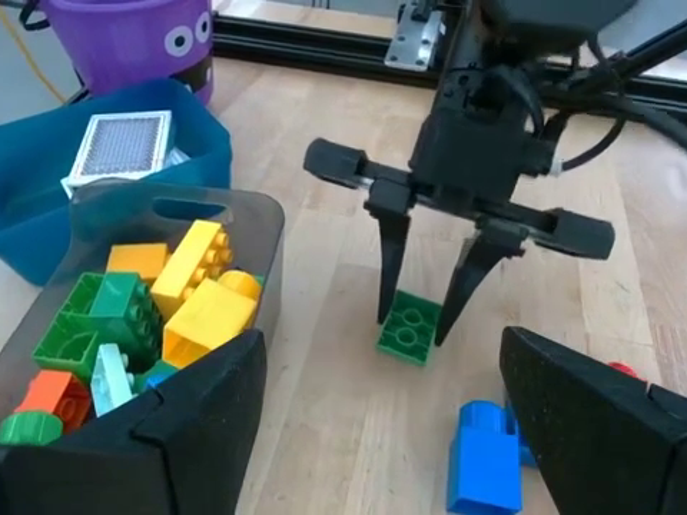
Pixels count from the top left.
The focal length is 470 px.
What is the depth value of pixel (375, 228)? Roughly 393 mm
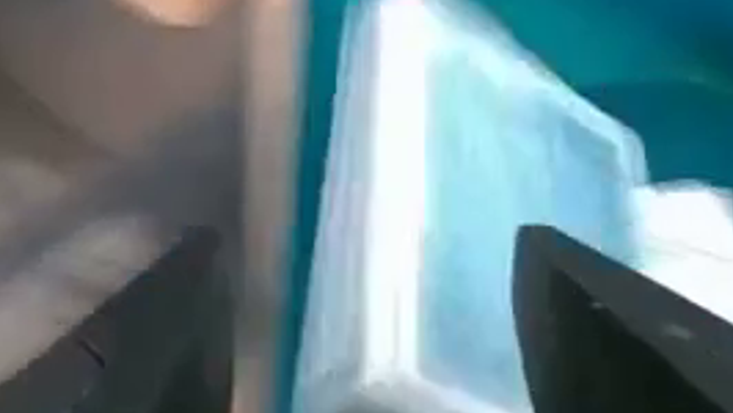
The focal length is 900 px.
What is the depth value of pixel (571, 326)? Roughly 91 mm
